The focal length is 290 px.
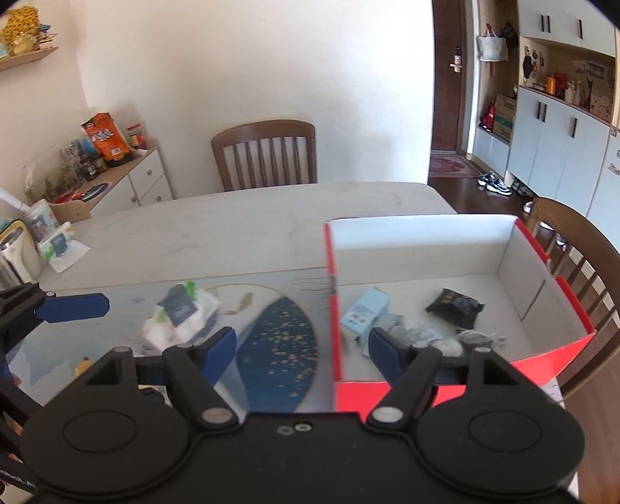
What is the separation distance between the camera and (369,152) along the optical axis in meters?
1.246

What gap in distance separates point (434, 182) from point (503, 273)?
218.5cm

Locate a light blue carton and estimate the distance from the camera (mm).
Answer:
(364,314), 329 mm

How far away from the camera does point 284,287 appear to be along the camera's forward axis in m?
0.424

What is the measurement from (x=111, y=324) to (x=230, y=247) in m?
0.254

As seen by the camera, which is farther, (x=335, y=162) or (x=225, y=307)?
(x=335, y=162)

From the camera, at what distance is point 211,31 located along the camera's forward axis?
84.3cm

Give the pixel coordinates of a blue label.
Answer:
[180, 318]

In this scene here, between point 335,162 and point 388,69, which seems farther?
point 335,162

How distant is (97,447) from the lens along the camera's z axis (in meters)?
0.036

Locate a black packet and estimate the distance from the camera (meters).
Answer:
(455, 306), 0.318 meters

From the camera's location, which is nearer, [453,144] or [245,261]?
[245,261]

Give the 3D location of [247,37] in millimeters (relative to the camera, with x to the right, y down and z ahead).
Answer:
(-231, -922, 880)

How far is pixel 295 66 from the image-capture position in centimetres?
98.2

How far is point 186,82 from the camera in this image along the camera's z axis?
98.7cm

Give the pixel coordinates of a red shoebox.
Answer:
(543, 352)

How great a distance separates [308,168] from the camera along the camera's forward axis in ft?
3.983

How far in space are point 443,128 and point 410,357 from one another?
3254mm

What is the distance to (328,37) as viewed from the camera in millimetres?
894

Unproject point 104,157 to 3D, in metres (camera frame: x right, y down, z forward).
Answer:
(-0.875, -0.475, 0.974)

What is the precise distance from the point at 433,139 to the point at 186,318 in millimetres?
3124
